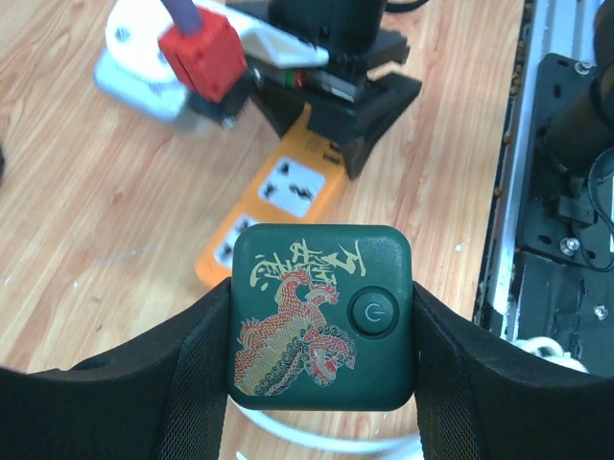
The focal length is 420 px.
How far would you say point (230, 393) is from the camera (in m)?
0.113

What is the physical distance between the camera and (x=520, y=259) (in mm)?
302

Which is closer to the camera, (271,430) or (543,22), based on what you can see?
(271,430)

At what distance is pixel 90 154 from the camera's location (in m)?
0.303

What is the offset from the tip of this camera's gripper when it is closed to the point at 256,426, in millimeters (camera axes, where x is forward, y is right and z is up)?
(99, -37, -98)

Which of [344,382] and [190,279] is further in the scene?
[190,279]

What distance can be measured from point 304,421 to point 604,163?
274 mm

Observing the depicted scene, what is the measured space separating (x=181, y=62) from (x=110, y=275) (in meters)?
0.192

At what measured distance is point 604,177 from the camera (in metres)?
0.308

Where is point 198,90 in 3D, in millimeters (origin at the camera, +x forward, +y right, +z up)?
(131, -34, 44)

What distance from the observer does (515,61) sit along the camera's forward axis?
37.6 cm

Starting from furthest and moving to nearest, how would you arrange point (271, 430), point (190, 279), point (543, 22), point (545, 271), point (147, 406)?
point (543, 22), point (545, 271), point (190, 279), point (271, 430), point (147, 406)

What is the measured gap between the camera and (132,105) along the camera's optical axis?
0.151m

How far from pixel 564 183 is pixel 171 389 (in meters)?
0.337

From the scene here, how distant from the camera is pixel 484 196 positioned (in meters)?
0.318

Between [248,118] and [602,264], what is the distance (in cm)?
28.9

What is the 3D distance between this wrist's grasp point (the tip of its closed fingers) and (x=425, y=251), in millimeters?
168

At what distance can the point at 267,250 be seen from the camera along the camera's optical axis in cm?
12.2

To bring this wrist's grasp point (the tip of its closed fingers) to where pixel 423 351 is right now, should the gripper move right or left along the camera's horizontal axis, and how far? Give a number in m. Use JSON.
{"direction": "right", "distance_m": 0.024}

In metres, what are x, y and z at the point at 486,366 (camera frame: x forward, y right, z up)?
(0.069, 0.031, -0.024)

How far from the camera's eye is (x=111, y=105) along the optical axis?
319 millimetres

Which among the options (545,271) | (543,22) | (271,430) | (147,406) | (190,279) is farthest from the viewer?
(543,22)

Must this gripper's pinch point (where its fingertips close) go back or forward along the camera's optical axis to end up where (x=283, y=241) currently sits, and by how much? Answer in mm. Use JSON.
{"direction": "back", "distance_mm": 27}

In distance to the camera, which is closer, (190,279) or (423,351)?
(423,351)

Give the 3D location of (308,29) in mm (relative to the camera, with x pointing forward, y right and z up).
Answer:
(188, 1, 91)

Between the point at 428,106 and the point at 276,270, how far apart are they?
0.904 ft

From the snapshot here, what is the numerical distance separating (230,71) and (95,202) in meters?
0.203
